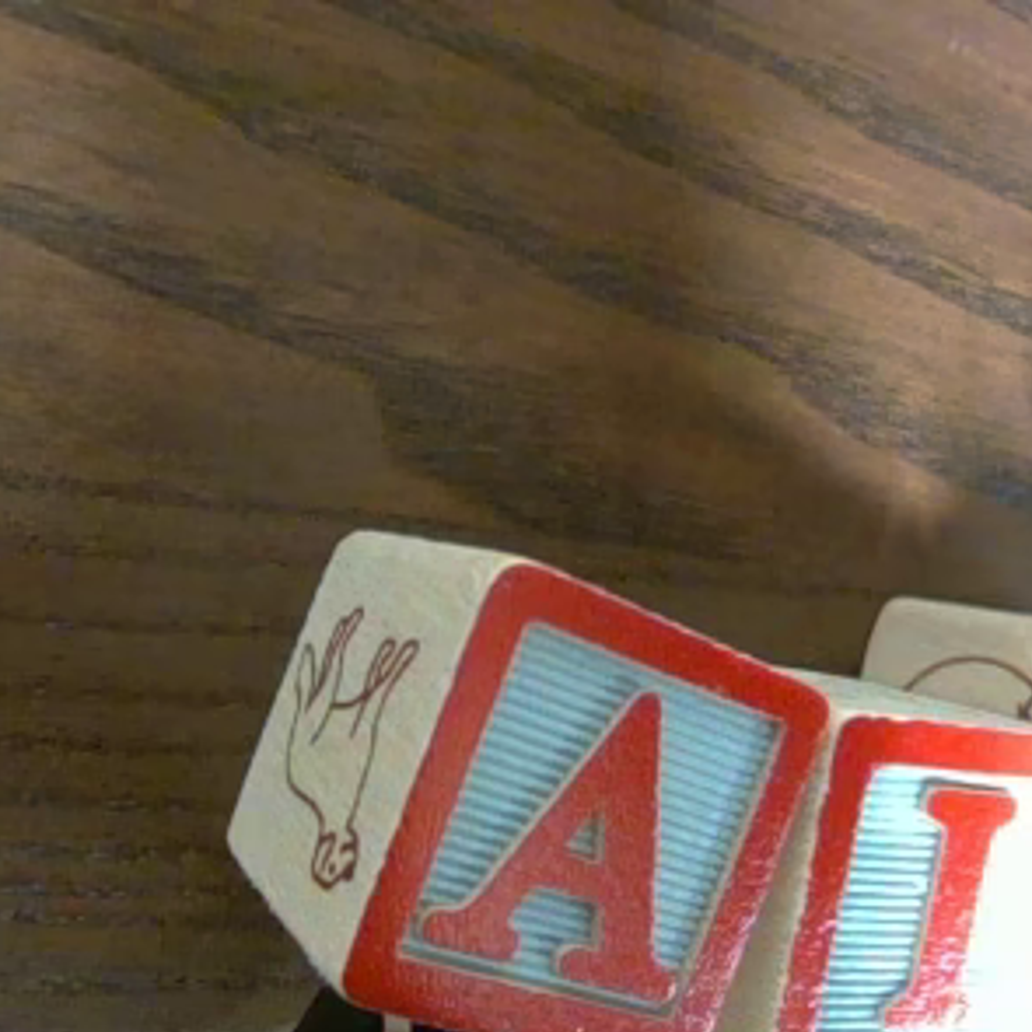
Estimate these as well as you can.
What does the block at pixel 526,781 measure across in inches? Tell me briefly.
The span of the block at pixel 526,781 from edge to edge is 1.5 inches.
